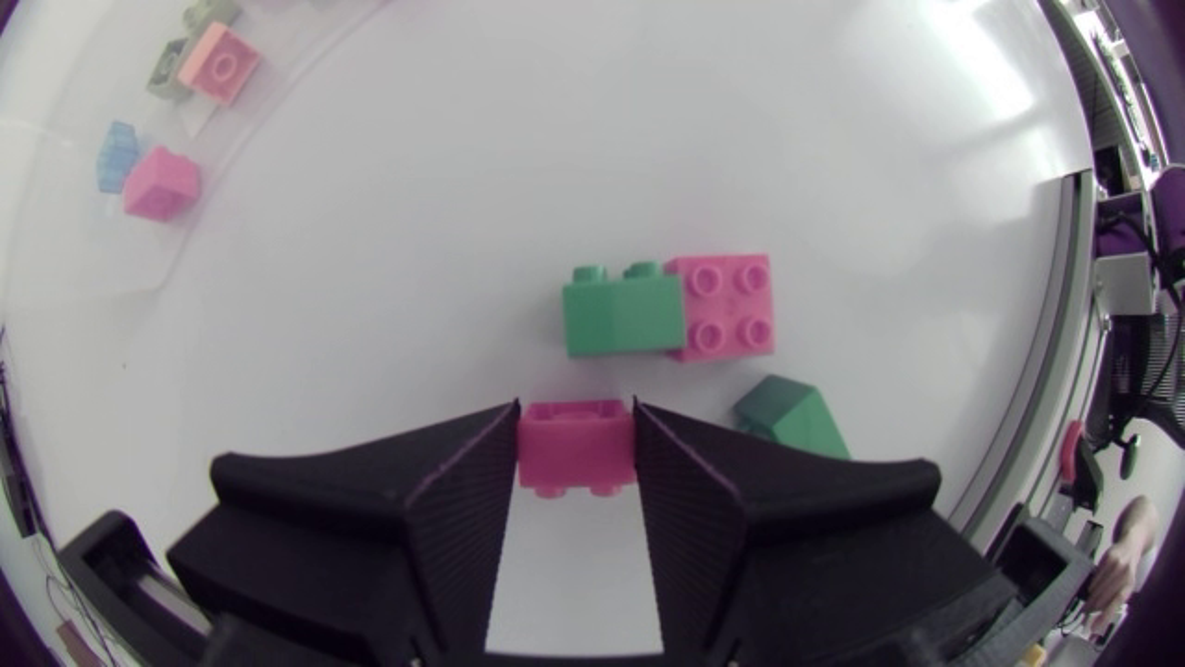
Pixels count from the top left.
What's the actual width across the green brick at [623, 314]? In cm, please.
1.8 cm
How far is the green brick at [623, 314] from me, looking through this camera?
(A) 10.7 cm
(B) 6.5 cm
A
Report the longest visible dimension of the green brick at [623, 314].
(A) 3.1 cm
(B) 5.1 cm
A
